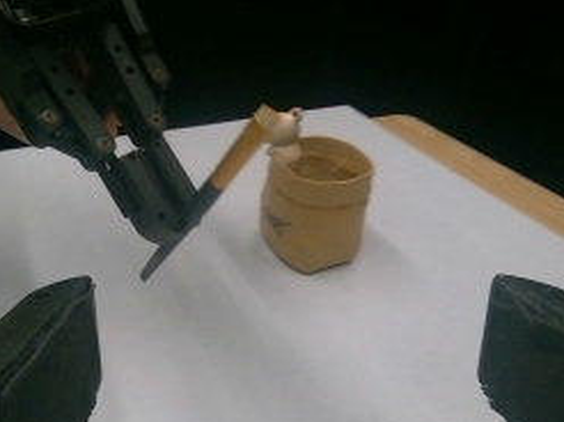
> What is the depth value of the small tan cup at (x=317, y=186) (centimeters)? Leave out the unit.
32.6
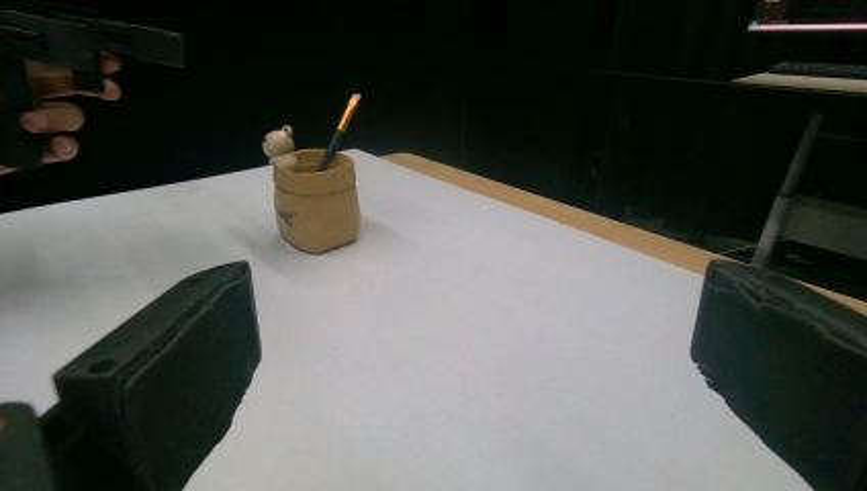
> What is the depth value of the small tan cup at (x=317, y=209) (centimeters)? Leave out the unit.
38.8
